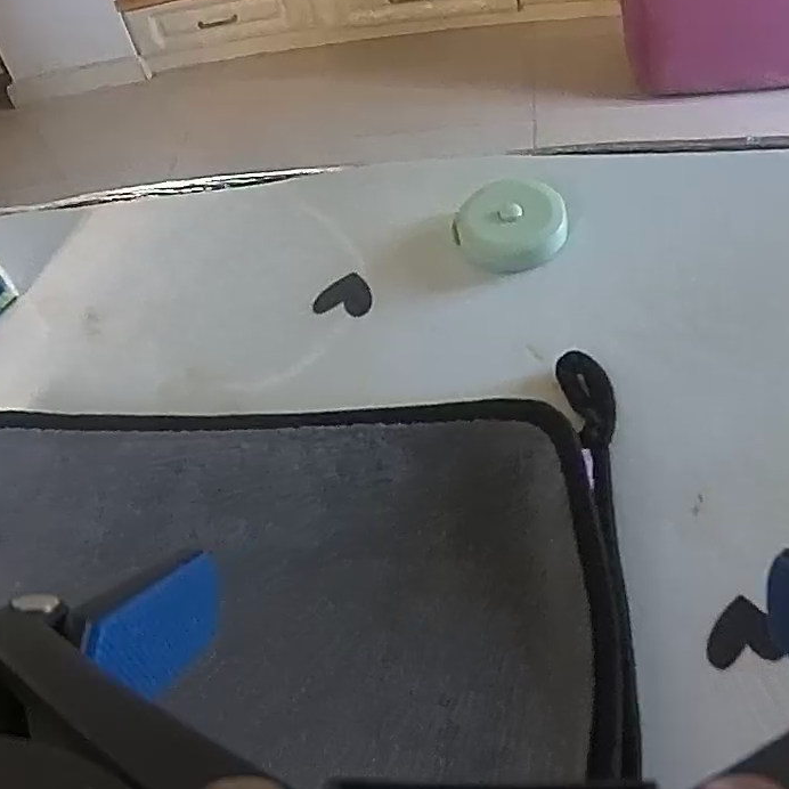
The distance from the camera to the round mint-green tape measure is 14.8 in.
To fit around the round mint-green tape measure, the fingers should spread 2.0 in.
